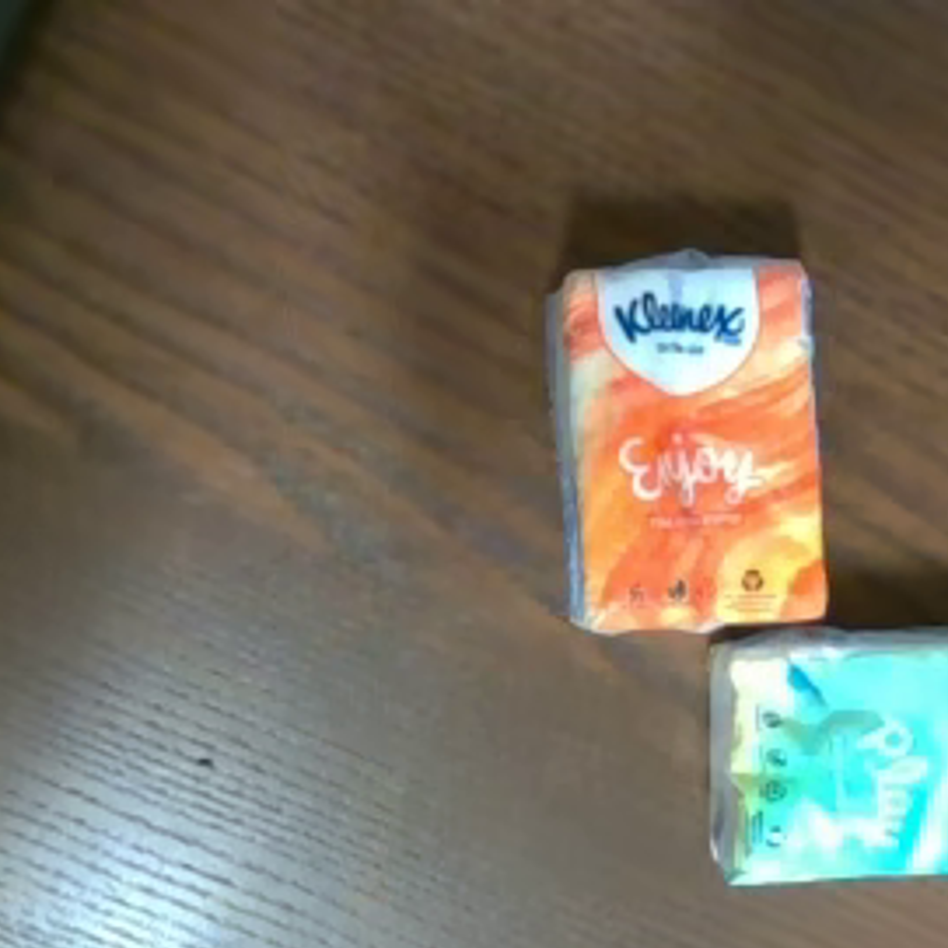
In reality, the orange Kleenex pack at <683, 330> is 5.3 cm wide.
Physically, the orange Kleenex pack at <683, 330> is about 7.6 cm in length.
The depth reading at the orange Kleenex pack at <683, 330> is 22.9 cm.
